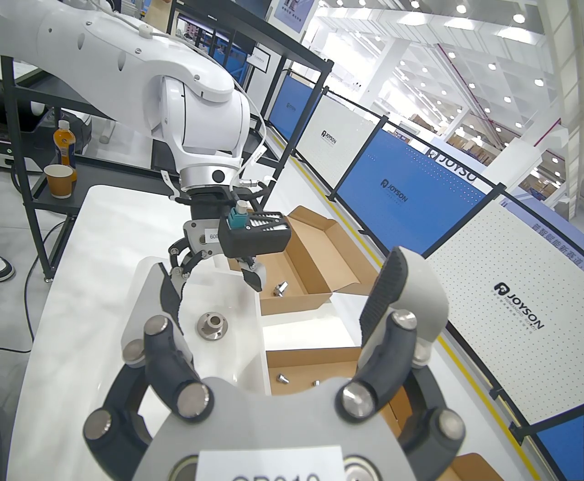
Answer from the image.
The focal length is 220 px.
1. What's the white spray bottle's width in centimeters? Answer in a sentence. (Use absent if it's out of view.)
absent
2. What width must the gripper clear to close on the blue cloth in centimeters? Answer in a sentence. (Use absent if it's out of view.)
absent
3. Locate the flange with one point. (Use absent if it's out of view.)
(211, 325)
